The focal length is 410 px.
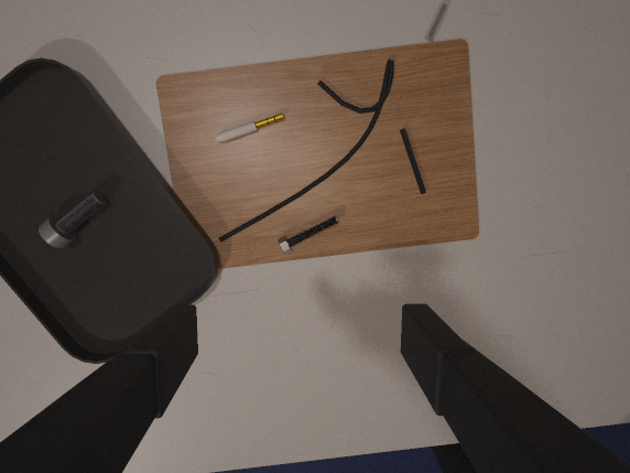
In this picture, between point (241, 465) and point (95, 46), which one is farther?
point (241, 465)

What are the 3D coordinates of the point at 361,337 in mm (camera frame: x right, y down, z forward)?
(51, 111, 446)

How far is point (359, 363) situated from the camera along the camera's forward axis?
0.450 m

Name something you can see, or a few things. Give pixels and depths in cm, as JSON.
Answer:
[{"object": "plug", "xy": [247, 128], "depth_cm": 40.2}, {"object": "bolt", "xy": [305, 234], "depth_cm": 41.7}, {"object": "tray", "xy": [47, 172], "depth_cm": 41.0}]

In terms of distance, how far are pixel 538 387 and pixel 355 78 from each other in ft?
1.285

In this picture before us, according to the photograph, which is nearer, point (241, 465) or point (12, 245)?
point (12, 245)

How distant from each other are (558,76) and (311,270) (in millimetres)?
319

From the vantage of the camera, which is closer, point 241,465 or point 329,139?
point 329,139

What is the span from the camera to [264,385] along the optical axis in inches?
17.76

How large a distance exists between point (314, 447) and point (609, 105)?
18.95 inches

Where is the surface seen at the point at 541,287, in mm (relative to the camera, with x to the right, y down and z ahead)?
(244, 55, 443)

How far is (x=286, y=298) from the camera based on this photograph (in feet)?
1.438

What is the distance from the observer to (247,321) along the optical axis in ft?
1.446

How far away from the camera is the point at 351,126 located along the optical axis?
414 millimetres

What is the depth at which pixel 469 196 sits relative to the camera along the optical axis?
1.400 ft

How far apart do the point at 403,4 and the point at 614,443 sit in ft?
4.533

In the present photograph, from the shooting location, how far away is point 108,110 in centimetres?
39.7

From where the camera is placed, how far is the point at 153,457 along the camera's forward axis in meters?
0.460
